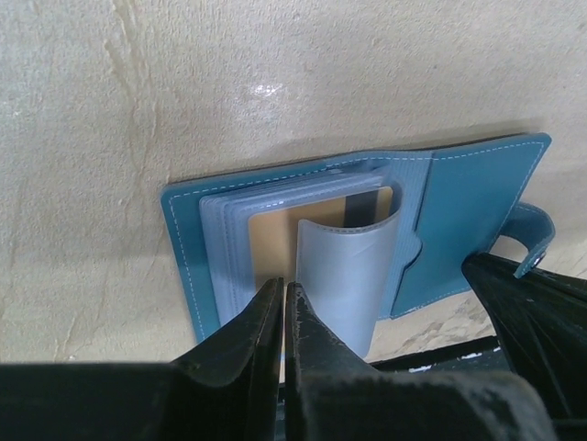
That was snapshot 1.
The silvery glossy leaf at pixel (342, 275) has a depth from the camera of 14.0cm.
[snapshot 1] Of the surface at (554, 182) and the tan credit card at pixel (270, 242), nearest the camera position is the tan credit card at pixel (270, 242).
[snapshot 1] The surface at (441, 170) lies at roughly 15.5cm from the camera.
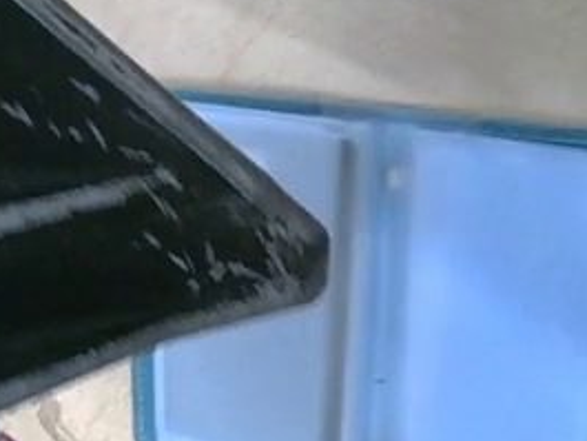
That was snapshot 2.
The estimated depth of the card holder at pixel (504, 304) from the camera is 20.5cm.
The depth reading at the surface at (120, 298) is 13.4cm.
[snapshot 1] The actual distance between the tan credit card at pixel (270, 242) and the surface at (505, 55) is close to 10.9cm.
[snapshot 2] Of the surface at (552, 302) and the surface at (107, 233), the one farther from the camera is the surface at (552, 302).
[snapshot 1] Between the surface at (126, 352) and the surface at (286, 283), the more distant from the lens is the surface at (126, 352).
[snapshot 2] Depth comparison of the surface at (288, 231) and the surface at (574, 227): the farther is the surface at (574, 227).
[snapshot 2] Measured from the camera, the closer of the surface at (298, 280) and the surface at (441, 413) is the surface at (298, 280).
